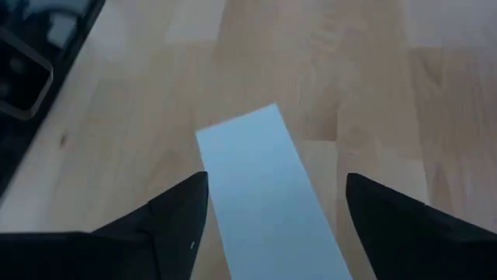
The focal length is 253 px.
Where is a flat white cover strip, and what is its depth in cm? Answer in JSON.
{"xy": [264, 195], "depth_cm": 13.5}
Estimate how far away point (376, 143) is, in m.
0.137
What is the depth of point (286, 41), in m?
0.174
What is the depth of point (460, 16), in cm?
16.0
